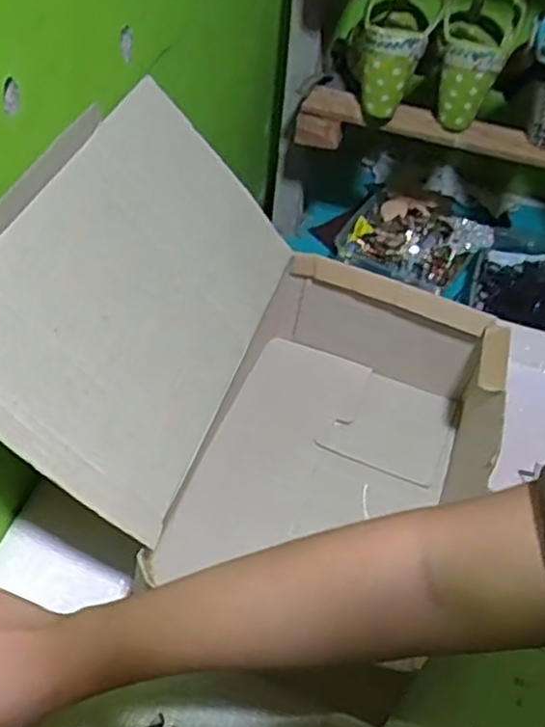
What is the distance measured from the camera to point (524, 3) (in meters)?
0.712

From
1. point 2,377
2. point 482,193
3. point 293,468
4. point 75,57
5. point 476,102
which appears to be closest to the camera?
point 2,377

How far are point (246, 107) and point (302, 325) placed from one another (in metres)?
0.406

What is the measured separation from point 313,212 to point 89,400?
0.681m

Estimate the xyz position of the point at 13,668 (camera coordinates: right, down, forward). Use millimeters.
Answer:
(-134, 159, 367)

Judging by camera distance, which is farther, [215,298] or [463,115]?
[463,115]

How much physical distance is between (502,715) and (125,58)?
0.544 metres

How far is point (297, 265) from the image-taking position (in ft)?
2.142

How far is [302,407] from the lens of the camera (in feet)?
2.159

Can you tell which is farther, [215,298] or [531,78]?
[531,78]

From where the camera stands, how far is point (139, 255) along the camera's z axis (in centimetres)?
52.0

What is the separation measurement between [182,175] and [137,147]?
0.146ft

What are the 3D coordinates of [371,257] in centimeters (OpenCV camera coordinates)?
(12.5, -13.3, 92.3)

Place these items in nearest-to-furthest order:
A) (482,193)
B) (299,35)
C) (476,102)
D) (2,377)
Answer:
(2,377) → (476,102) → (299,35) → (482,193)

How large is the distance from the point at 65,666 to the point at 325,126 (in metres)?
0.653

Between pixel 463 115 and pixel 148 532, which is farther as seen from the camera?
pixel 463 115

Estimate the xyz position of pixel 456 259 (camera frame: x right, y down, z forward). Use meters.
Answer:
(0.231, -0.130, 0.922)

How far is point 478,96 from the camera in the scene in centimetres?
75.2

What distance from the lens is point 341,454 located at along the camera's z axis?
639 mm

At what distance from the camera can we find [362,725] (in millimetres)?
494

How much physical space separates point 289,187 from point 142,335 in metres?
0.546

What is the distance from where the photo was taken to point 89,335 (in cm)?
46.7

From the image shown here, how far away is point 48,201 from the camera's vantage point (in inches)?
18.32
